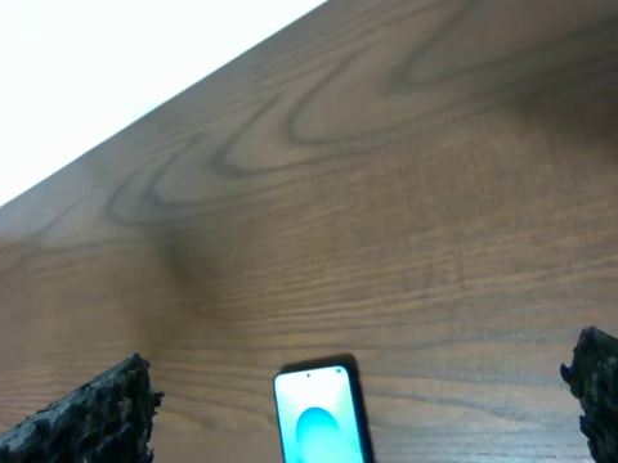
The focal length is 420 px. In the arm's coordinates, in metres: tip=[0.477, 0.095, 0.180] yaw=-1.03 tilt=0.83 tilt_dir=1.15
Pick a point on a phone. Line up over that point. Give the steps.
Phone: at (317, 386)
Spot straight below the gripper: (512, 347)
Gap right in the picture ≈ -0.138 m
Gap up in the picture ≈ -0.032 m
Picture right, in the arm's axes = (cos(yaw), sin(yaw)) = (cos(-1.03), sin(-1.03)) = (0.515, -0.857)
Picture up, in the arm's axes = (-sin(yaw), cos(yaw)) = (0.857, 0.515)
Move = gap right × picture right + gap up × picture up = -0.138 × (0.515, -0.857) + (-0.032) × (0.857, 0.515) = (-0.098, 0.102) m
Goal = tip + move = (0.477, 0.095) + (-0.098, 0.102) = (0.379, 0.197) m
Distance to move = √((-0.098)² + 0.102²) = 0.141 m
Lined up already (within 0.02 m)? 0.141 ≥ 0.02, so no
